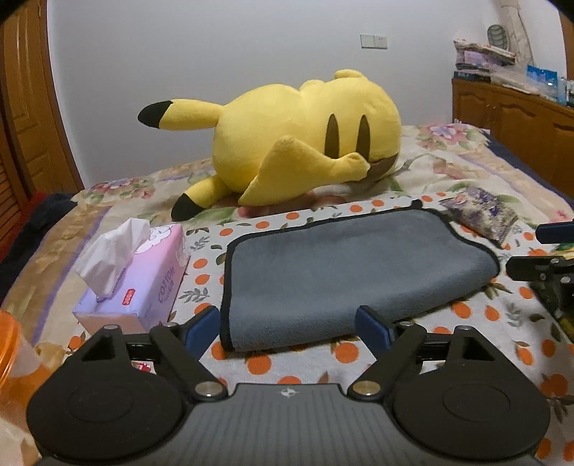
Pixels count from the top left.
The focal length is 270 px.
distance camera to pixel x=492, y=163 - 57.8 centimeters
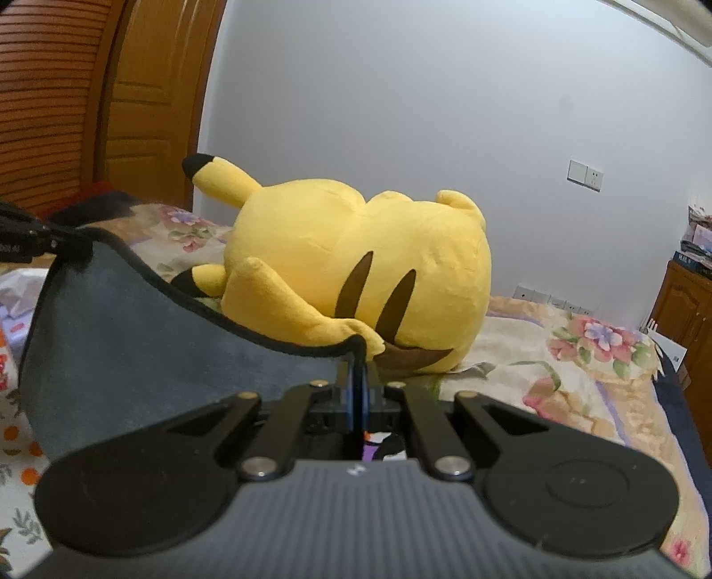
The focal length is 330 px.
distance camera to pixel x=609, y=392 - 43.7 centimeters
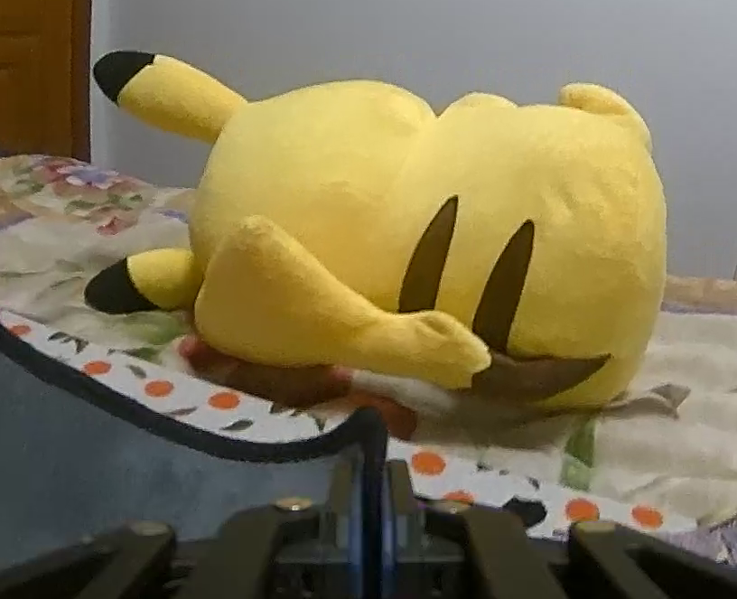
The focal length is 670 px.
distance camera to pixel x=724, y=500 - 38.6 centimeters
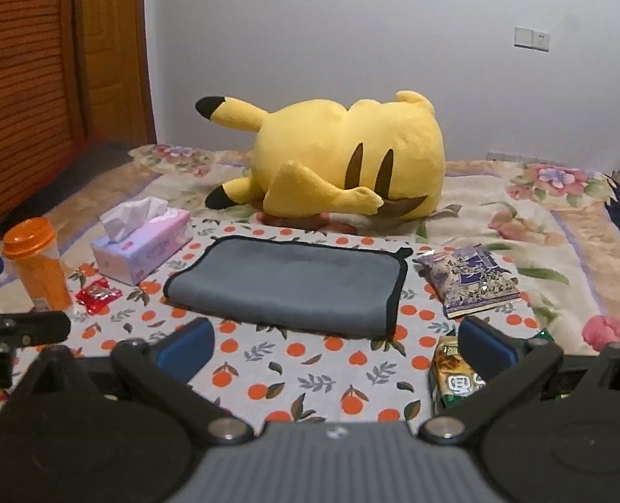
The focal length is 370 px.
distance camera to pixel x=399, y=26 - 138.1 centimeters
